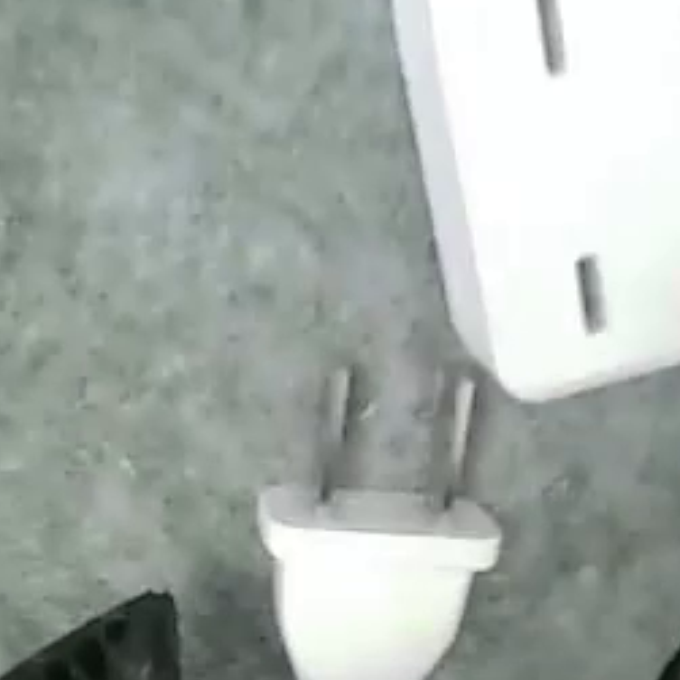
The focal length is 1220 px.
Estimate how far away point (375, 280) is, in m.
0.125
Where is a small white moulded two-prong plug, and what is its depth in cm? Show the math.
Location: (372, 564)
Edges: (276, 616), (467, 592)
Apparent size = sqrt((467 - 276)^2 + (616 - 592)^2) = 193 px
Physical size: about 2.1 cm
Distance from the camera = focal length * physical size / apparent size = 1220 * 2.1 / 193 = 13.3 cm
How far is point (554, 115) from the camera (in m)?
0.100
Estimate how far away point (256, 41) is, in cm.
11.4
